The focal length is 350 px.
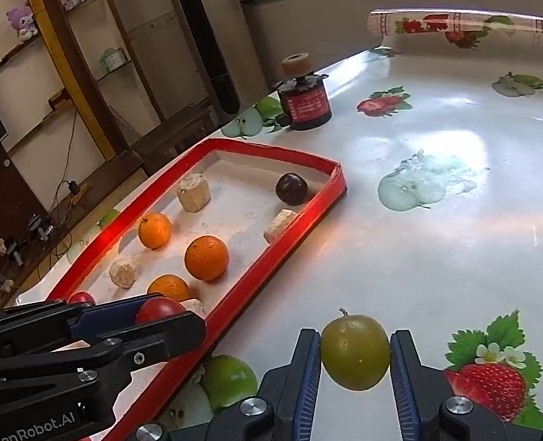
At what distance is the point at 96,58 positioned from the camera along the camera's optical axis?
1722 mm

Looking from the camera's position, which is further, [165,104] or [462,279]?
[165,104]

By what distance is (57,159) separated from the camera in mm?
1814

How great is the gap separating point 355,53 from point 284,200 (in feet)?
5.113

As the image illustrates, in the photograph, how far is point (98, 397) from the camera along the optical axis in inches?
3.67

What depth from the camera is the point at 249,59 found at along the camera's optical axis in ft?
6.274

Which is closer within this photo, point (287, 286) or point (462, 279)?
point (462, 279)

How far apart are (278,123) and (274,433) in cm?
40.0

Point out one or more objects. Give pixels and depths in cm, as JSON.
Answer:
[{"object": "green fruit", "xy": [354, 352], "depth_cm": 10.8}, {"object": "tray", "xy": [276, 256], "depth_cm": 25.4}]

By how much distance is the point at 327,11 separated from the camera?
1.522m

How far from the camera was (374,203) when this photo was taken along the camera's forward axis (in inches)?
11.12

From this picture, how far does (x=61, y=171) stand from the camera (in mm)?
1852

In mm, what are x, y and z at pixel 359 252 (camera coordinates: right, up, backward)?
(64, -23, -249)

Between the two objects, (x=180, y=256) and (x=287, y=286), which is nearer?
(x=287, y=286)

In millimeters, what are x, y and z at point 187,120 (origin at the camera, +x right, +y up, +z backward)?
(-413, 469, -1589)

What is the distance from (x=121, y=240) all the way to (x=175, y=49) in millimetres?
1995

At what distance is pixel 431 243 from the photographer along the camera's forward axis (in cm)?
23.0

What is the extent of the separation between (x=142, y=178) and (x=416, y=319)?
1.797 meters
